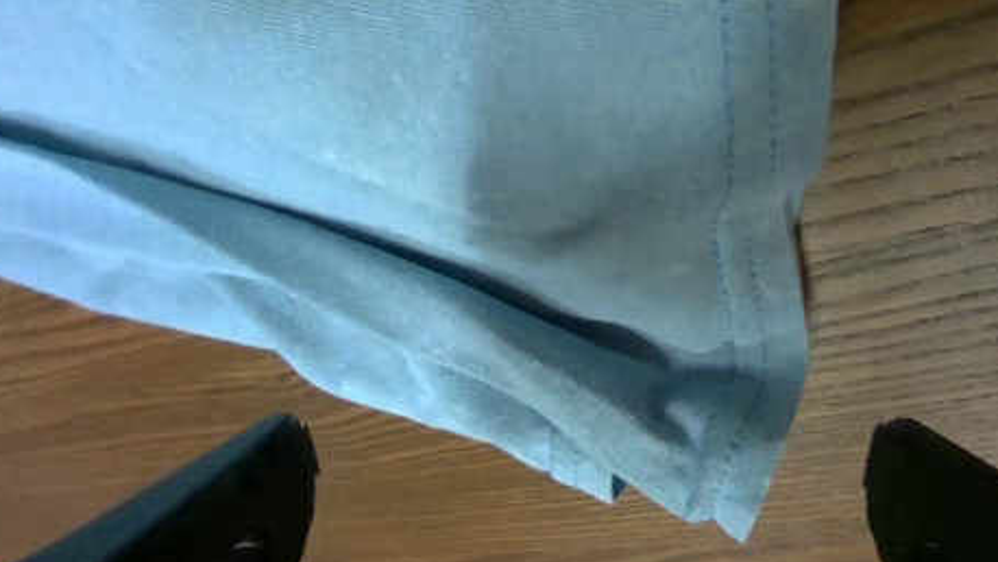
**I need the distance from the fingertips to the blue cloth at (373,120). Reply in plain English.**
Measured at the fingertips, my distance to the blue cloth is 77 millimetres.

